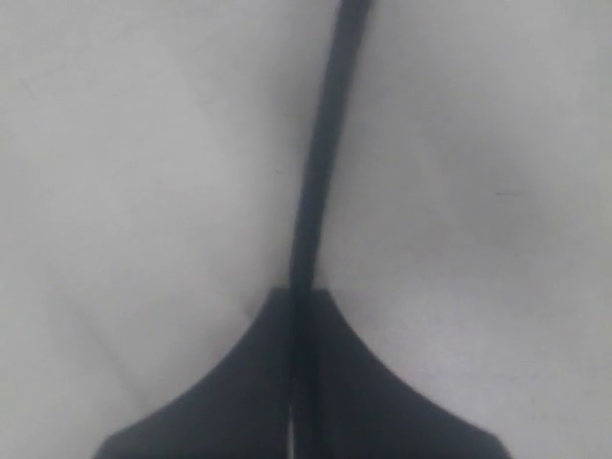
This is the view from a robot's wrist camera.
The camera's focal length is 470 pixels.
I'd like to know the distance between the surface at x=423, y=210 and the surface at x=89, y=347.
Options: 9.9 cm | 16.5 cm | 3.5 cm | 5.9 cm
9.9 cm
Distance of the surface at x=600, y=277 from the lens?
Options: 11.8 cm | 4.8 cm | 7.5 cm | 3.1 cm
11.8 cm
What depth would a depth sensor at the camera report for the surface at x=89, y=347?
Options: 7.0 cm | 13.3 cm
13.3 cm
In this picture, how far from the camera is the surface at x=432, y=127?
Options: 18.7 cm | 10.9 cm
10.9 cm
